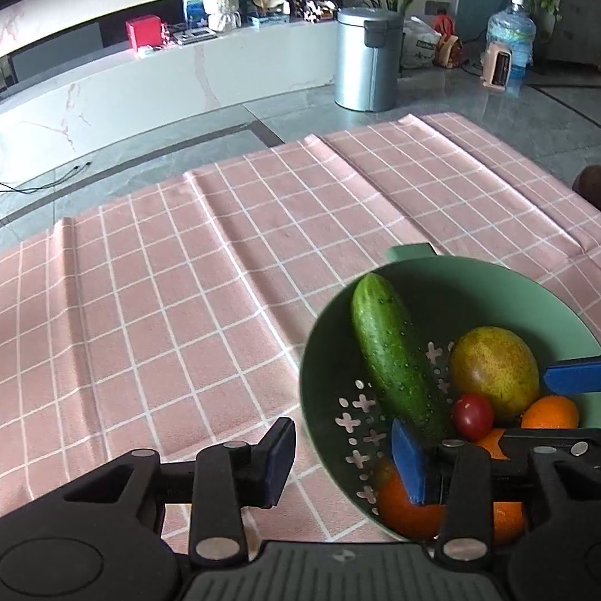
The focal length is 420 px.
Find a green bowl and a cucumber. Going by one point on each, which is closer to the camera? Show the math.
Green bowl: at (448, 294), depth ~ 29.5 cm
Cucumber: at (392, 348), depth ~ 24.0 cm
Comparison: 24.0 < 29.5
Answer: cucumber
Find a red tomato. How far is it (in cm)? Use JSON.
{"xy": [473, 414], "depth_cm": 24.3}
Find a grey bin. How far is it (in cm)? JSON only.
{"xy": [370, 35], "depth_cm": 122.2}
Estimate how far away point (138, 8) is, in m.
1.186
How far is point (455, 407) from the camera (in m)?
0.251
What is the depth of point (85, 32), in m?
1.135
